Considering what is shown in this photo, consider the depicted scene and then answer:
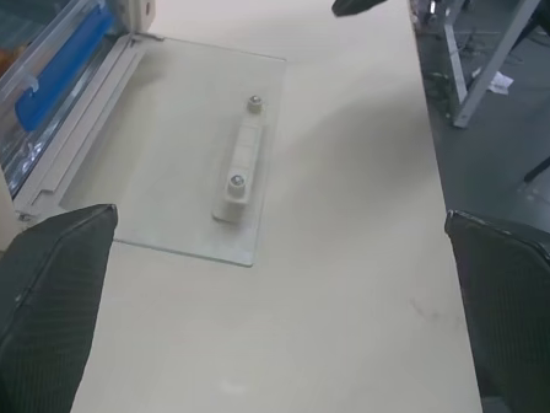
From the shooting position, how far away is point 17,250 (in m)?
0.072

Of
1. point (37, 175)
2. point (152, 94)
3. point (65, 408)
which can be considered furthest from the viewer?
point (152, 94)

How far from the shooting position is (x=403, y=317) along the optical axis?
1.003 feet

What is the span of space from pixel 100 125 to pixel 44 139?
41 millimetres

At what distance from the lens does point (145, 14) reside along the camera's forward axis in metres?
0.394

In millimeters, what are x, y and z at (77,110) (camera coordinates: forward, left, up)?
(316, 132, 65)

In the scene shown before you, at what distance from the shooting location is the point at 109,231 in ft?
0.317

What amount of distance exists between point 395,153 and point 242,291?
0.624 feet

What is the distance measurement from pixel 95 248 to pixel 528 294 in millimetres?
72

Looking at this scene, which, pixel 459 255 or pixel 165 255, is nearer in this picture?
pixel 459 255

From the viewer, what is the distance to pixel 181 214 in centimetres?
31.7

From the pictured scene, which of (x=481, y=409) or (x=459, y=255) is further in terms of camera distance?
(x=481, y=409)

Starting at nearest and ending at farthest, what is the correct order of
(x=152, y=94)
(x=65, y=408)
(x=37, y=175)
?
(x=65, y=408), (x=37, y=175), (x=152, y=94)

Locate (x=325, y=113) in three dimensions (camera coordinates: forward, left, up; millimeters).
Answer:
(428, -44, 82)

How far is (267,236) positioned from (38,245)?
0.843 feet

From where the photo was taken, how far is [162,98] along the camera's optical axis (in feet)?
1.294

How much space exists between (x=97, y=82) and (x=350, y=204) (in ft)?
0.669

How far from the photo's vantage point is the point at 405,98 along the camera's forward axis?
1.510 ft

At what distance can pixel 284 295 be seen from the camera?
0.983ft

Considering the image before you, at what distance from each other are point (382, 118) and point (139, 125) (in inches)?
8.34

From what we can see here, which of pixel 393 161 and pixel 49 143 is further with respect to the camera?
pixel 393 161

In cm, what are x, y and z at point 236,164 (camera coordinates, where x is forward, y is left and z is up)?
(34.3, 2.8, 3.0)

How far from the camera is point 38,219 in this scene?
0.254 m
